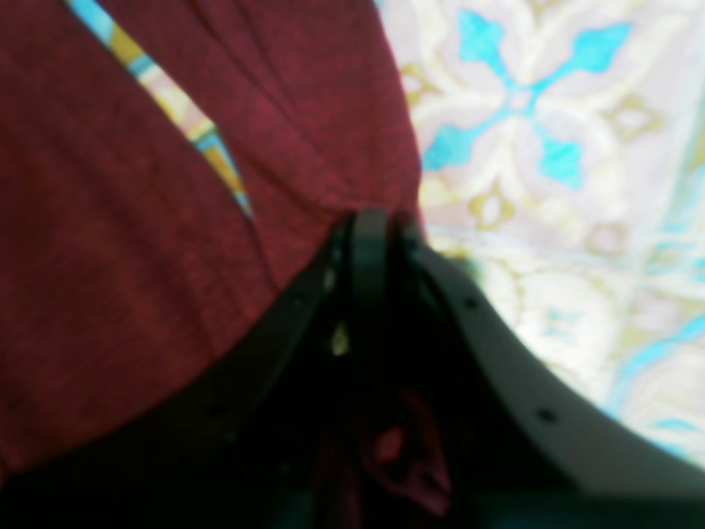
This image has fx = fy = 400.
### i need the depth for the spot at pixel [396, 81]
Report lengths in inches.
about 4.5 inches

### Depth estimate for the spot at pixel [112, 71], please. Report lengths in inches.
about 5.4 inches

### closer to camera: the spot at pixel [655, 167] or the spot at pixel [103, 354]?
the spot at pixel [655, 167]

